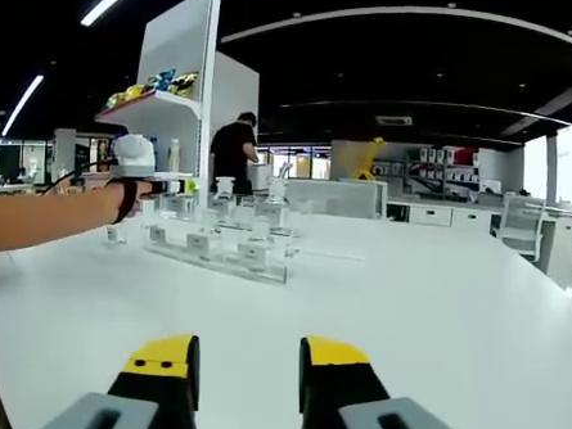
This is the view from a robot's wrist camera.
Q: Tell me the distance from the viewpoint to the surface at (235, 86). (in centimetres) Format: JSON
A: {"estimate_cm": 338}
Q: Tell me the distance from the viewpoint to the surface at (154, 68). (in centimetres) Format: JSON
A: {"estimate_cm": 142}
Q: Tell me the distance from the viewpoint to the surface at (280, 270). (in centimetres) Format: JSON
A: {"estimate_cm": 41}
Q: Tell me the distance from the viewpoint to the surface at (179, 220). (in centimetres) Format: JSON
A: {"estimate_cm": 51}
Q: Tell me the distance from the viewpoint to the surface at (207, 67). (in centimetres) Format: JSON
A: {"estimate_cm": 124}
Q: Tell me the distance from the viewpoint to the surface at (311, 212). (in centimetres) Format: JSON
A: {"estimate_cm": 128}
Q: What's the range from the camera to the surface at (84, 306) in centimetres? Format: JSON
A: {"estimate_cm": 25}
Q: Could you tell me how far apart the surface at (280, 270) and the surface at (207, 67) really are in centimetres? Format: JSON
A: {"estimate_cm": 126}
